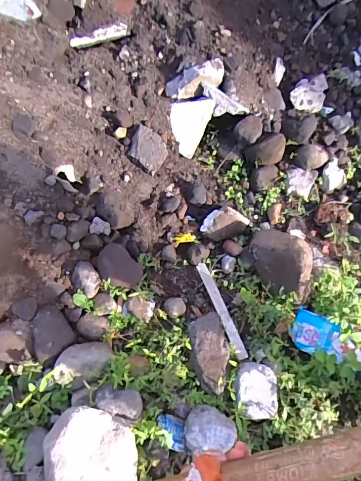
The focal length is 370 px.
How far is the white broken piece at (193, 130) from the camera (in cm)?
112.0
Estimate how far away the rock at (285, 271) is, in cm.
97.1
